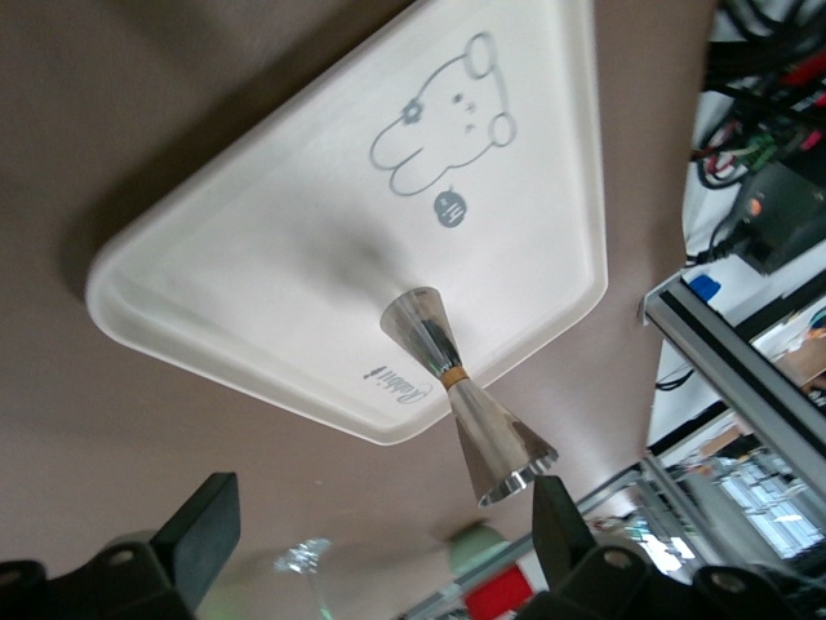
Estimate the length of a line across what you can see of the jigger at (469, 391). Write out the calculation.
Actual size ≈ 12.2 cm
Endpoints: (413, 290), (523, 488)
Apparent size = sqrt((523 - 413)^2 + (488 - 290)^2) = 227 px
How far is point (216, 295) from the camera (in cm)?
21.7
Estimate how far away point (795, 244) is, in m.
0.430
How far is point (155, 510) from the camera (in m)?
0.340
